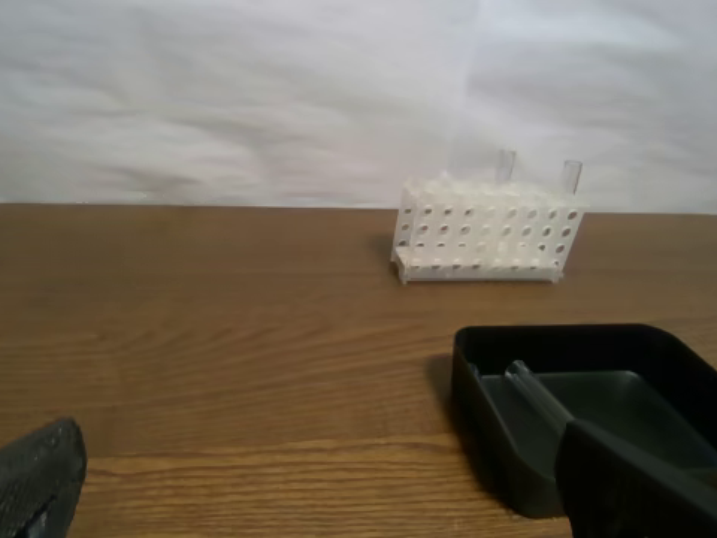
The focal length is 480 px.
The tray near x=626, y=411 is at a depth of 37 cm.
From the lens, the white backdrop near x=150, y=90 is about 53 cm away.
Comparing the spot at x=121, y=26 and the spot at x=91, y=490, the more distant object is the spot at x=121, y=26.
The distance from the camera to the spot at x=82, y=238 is 50 cm.
